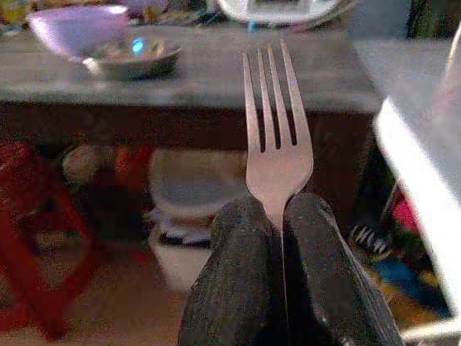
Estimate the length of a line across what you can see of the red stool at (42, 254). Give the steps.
Actual size ~ 44.8 cm
Edges: (42, 161), (42, 332)
Apparent size = 332 - 161 = 171 px
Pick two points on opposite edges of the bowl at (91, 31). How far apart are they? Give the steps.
Actual size ~ 12.8 cm
Edges: (36, 35), (126, 30)
Apparent size = sqrt((126 - 36)**2 + (35 - 30)**2) = 90 px
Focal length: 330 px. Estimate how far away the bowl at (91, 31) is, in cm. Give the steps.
Distance = focal length * actual size / apparent size = 330 * 12.8 / 90 = 46.9 cm
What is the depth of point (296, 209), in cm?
8.5
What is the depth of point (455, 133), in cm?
29.0
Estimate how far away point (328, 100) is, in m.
0.380
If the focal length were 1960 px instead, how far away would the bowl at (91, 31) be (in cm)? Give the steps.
Distance = focal length * actual size / apparent size = 1960 * 12.8 / 90 = 278.8 cm
